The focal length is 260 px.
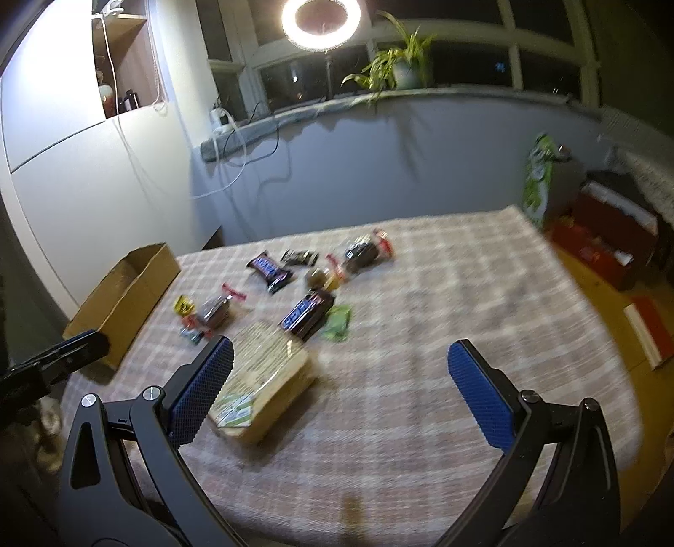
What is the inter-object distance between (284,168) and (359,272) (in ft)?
1.924

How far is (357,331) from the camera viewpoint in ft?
0.848

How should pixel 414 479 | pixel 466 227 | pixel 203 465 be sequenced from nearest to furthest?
pixel 414 479 → pixel 203 465 → pixel 466 227

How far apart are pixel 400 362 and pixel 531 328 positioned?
5.47 inches

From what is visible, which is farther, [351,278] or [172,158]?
[172,158]

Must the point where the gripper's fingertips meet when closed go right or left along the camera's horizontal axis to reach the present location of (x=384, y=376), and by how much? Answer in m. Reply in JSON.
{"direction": "right", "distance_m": 0.039}

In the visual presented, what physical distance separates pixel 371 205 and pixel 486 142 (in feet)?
1.450

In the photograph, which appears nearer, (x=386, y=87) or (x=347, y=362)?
(x=347, y=362)

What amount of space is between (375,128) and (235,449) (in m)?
0.783

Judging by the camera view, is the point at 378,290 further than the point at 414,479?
Yes

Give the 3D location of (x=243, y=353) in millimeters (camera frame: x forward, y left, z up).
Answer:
(218, 87, -81)

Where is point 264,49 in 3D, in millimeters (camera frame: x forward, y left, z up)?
(1041, 417, 1222)

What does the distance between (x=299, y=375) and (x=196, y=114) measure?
3.213ft

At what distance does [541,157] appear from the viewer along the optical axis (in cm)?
55.6

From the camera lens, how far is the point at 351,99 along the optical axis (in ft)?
2.056

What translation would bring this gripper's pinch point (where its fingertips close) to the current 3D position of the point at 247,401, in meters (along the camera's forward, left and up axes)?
(0.046, 0.073, -0.071)

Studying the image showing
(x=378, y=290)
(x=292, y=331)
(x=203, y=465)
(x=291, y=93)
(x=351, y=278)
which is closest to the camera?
(x=203, y=465)

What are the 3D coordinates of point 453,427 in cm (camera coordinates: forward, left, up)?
(15.5, -8.8, -12.3)

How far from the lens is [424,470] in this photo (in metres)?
0.134

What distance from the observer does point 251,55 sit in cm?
105.7

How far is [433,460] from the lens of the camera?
5.47 inches

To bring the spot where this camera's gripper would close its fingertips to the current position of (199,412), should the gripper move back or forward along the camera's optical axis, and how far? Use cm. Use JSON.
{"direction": "back", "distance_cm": 5.8}

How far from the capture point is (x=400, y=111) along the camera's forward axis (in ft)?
2.099

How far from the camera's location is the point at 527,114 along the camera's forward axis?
55.8 cm

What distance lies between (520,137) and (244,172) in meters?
0.933

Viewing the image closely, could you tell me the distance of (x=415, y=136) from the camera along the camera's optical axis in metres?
0.680

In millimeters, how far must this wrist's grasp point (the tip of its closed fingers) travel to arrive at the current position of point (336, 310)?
157
